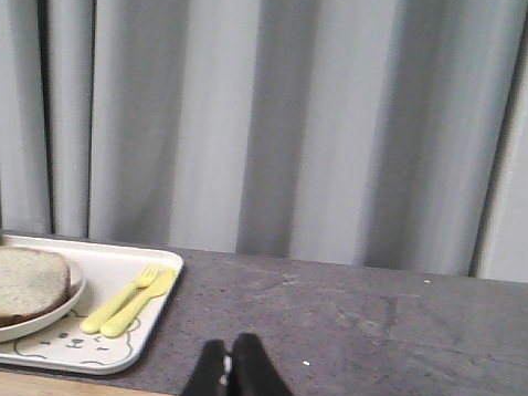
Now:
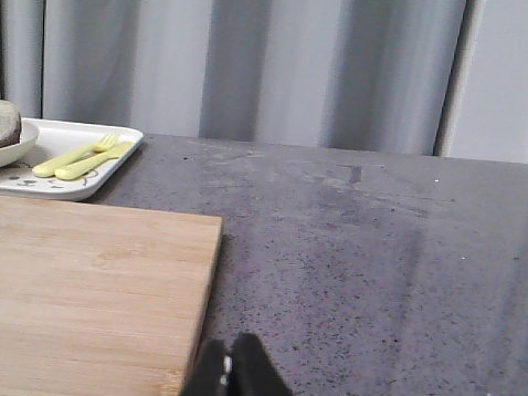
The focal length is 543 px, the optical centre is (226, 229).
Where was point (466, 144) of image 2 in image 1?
[505, 264]
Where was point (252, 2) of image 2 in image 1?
[289, 128]
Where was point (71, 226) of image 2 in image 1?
out of view
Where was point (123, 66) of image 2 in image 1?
[164, 182]
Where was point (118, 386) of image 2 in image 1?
out of view
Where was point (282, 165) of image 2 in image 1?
[317, 298]
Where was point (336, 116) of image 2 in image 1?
[371, 236]
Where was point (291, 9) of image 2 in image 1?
[327, 136]
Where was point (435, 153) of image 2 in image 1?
[473, 271]
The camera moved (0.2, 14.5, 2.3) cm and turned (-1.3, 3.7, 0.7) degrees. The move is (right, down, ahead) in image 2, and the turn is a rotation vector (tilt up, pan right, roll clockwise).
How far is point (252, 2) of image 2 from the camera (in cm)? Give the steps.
Same point in image 1: (289, 128)
Lens distortion: small
Corrected for the turn = (289, 128) rotated by (1.3, -3.7, -0.7) degrees = (253, 115)
Parallax in y = 115 - 2 = 113 px
Pixels from centre = 115 - 229 = -114 px
Depth = (focal length * move down - pixels from centre * move ahead) / parallax = (543 * 14.5 - (-114) * 2.3) / 113 = (7873.5 - (-262.2)) / 113 = 8135.7 / 113 = 72.0 cm
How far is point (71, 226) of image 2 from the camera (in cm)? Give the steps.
Same point in image 1: out of view, so can't triangulate
Depth by eye ~ 38.7 cm
